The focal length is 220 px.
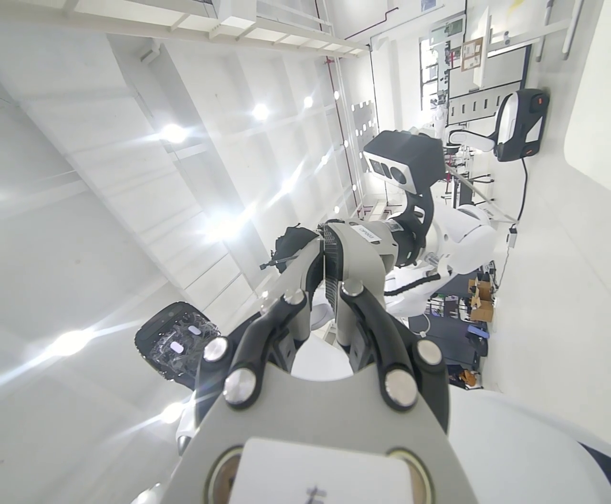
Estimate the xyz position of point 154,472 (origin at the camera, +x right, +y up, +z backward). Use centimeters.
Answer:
(-268.5, -376.6, -334.9)

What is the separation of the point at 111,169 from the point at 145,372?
118.38 inches

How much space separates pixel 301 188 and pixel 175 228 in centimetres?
342.7

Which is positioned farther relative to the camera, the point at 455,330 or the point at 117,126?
the point at 455,330

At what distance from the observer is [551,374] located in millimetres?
1773

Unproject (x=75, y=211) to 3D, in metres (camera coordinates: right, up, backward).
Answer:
(-3.021, 0.296, -2.582)

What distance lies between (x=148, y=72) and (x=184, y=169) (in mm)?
1422

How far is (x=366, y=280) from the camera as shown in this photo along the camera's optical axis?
10.8 centimetres

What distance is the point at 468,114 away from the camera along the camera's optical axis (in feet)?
9.952

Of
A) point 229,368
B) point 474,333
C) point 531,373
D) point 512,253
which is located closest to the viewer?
point 229,368

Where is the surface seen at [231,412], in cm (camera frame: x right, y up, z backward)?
(-2.6, -5.0, -6.1)

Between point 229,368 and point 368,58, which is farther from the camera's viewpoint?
point 368,58

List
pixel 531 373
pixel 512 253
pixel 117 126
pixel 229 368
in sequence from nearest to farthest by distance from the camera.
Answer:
1. pixel 229 368
2. pixel 531 373
3. pixel 117 126
4. pixel 512 253

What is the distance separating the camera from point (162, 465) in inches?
135.23

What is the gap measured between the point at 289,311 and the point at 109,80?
12.251ft

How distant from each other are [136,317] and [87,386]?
0.878 metres

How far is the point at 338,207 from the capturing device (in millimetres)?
7396

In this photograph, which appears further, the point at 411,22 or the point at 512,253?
the point at 411,22

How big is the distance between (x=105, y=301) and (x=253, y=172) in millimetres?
3133

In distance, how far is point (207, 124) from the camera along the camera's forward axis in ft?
11.866

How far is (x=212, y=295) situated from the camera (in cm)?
379.5

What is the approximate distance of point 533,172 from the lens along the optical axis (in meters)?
2.216

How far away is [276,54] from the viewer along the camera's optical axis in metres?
4.943
